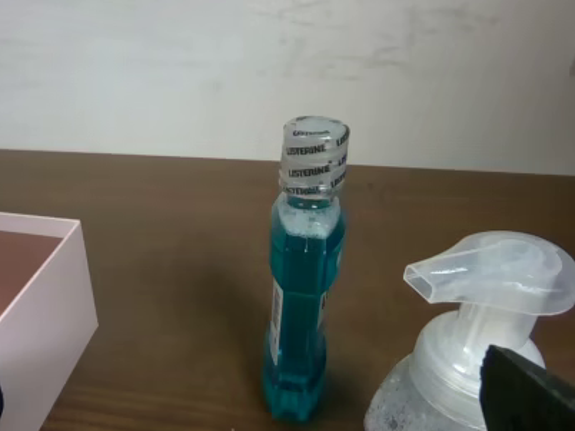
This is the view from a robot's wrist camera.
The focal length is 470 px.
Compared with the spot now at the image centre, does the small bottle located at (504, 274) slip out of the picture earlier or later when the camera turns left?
earlier
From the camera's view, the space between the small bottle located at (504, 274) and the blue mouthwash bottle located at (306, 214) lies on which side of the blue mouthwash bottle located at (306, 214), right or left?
right
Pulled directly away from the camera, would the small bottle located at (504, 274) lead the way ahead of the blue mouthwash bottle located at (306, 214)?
no
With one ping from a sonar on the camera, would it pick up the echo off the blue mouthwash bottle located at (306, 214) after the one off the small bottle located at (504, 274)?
yes
